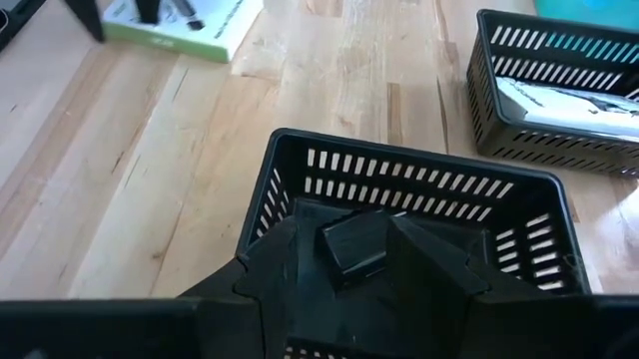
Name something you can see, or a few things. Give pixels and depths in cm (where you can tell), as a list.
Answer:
- small black box [355, 247]: 17.1 cm
- black basket [419, 175]

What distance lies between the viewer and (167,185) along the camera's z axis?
215 mm

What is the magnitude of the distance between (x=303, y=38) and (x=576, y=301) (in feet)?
0.980

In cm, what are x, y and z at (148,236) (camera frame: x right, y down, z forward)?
(-10.3, 3.5, 19.7)

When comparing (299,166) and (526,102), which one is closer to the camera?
(299,166)

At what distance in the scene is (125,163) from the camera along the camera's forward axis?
0.221 m

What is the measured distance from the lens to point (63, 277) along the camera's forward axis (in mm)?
182

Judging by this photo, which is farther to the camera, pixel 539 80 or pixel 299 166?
pixel 539 80

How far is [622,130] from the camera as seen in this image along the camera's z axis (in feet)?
0.664

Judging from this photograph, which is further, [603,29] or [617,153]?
[603,29]

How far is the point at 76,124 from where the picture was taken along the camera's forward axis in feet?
0.771

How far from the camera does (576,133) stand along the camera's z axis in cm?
20.3

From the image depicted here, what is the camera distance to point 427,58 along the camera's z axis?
0.294 metres

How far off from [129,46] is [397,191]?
25.5 cm

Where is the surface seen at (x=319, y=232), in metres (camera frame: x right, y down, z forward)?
(0.000, 0.030, 0.182)

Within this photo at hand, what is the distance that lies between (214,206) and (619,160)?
276mm

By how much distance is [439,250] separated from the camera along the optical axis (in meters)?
0.079

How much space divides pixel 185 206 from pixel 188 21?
0.169 meters
